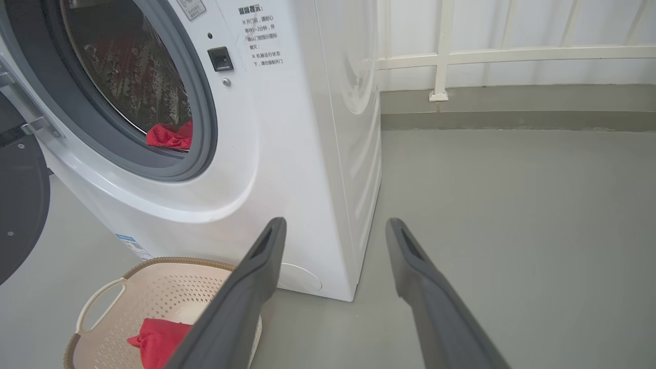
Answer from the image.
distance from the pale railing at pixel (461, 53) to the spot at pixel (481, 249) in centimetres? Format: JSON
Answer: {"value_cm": 66.1}
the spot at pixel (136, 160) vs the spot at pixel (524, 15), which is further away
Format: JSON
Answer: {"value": "spot at pixel (524, 15)"}
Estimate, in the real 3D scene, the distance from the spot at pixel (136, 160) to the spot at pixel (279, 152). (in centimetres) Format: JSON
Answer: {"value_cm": 29.0}
